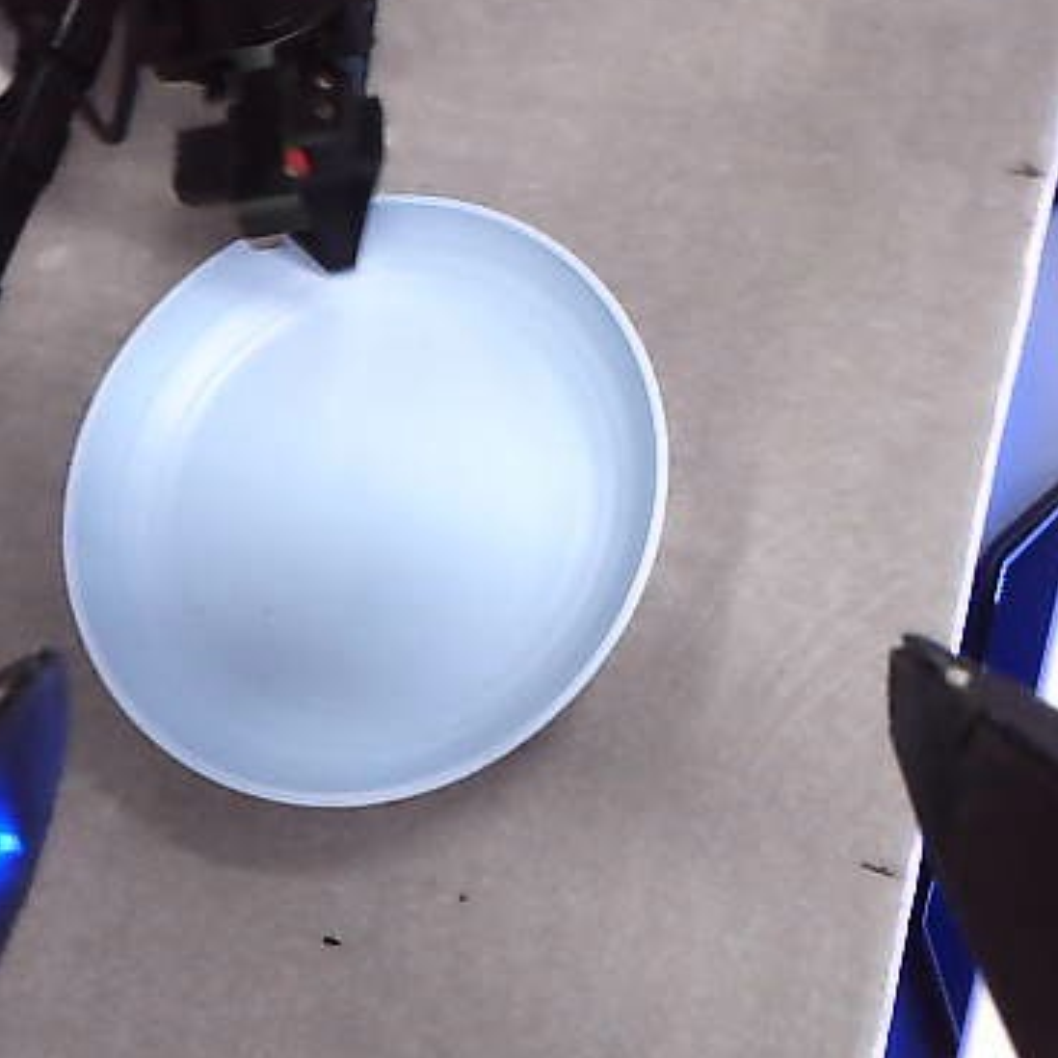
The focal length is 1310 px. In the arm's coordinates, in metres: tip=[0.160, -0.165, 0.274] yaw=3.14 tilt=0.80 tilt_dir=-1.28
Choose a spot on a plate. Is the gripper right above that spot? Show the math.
Plate: pixel (365, 513)
Spot straight below the gripper: (759, 869)
Offset right in the picture ≈ -0.116 m
Offset up in the picture ≈ 0.114 m
Picture right, in the arm's axes = (cos(yaw), sin(yaw)) = (cos(3.14), sin(3.14)) = (-1.000, 0.002)
Picture up, in the arm's axes = (-sin(yaw), cos(yaw)) = (-0.002, -1.000)
Move = offset right × picture right + offset up × picture up = -0.116 × (-1.000, 0.002) + 0.114 × (-0.002, -1.000) = (0.116, -0.114) m
Target = tip + move = (0.160, -0.165) + (0.116, -0.114) = (0.276, -0.279) m
Length of the move = √(0.116² + (-0.114)²) = 0.163 m
Lined up (within 0.02 m)? 0.163 ≥ 0.02, so no
